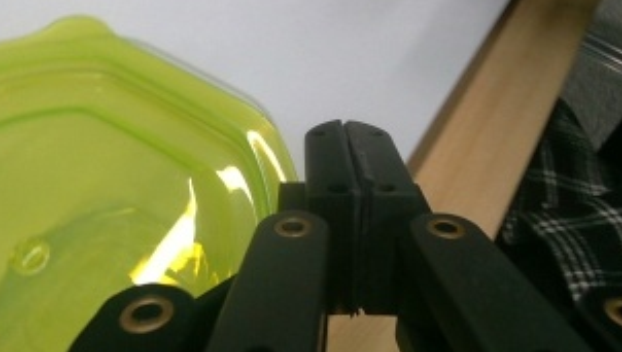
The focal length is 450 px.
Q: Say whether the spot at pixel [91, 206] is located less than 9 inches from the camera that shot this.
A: Yes.
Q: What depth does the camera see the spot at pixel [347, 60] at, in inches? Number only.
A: 7.9
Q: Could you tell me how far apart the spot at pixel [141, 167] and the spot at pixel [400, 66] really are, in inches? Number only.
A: 4.7
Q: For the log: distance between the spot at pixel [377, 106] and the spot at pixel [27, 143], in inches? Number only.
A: 5.4
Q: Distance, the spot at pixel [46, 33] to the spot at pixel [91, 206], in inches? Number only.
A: 3.4
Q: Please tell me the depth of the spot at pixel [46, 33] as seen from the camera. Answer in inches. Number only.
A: 7.4
